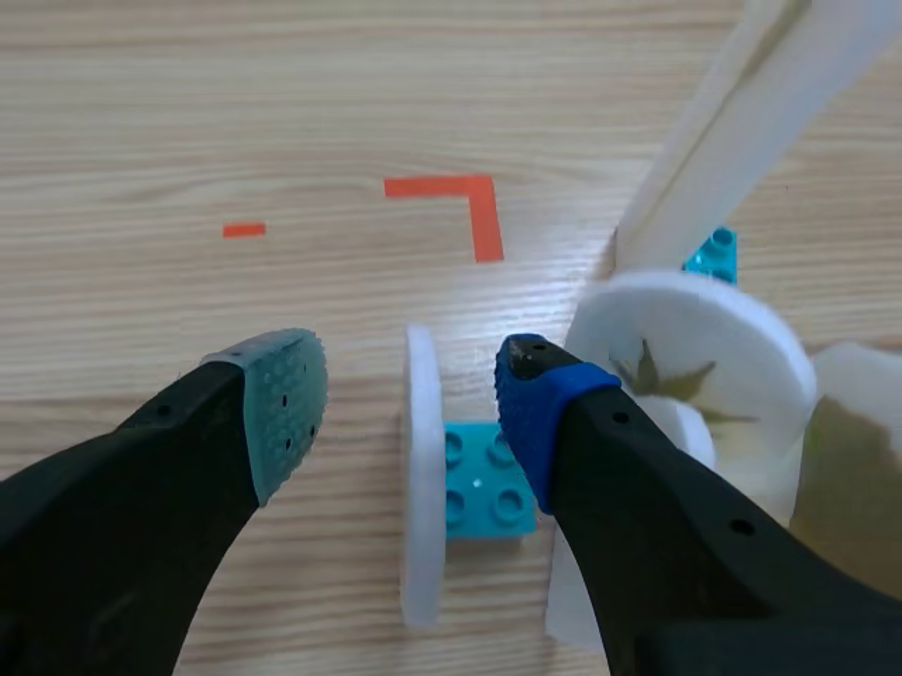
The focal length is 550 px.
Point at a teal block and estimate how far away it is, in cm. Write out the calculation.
Position in the image: (486, 489)
Edges: (490, 423), (490, 537)
Apparent size = 537 - 423 = 114 px
Physical size ≈ 3.2 cm
Depth = focal length × physical size / apparent size = 550 × 3.2 / 114 = 15.4 cm
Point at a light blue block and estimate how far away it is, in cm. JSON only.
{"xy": [715, 257], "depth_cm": 18.4}
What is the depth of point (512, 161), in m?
0.228
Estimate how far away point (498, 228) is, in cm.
21.6
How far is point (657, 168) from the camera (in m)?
0.178
